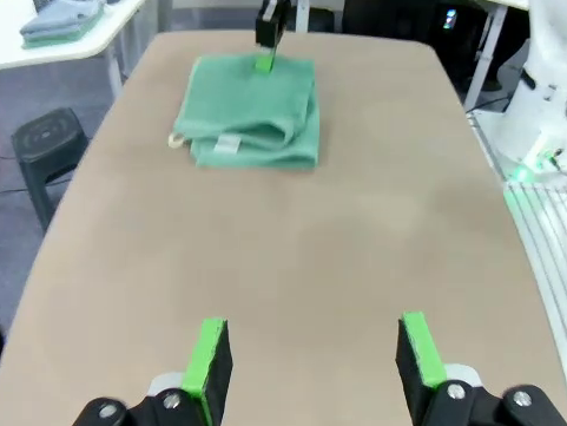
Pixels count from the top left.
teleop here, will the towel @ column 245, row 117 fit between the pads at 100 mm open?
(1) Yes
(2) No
2
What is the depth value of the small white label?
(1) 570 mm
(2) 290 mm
1
